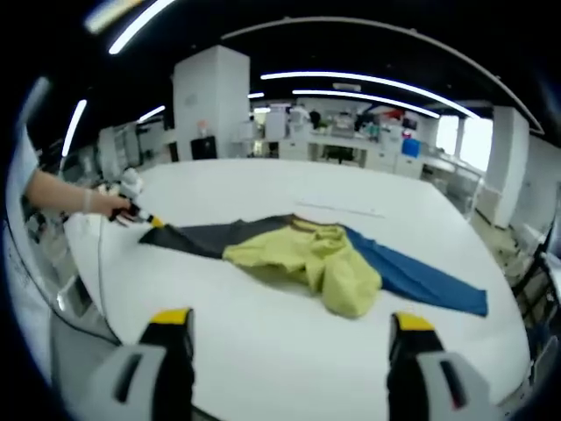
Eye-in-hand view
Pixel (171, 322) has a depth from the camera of 7.8 cm.
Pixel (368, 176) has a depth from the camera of 87.7 cm.
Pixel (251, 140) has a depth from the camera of 240.1 cm.
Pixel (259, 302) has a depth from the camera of 28.2 cm.
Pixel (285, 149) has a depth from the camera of 229.2 cm.
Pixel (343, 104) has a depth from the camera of 501.3 cm.
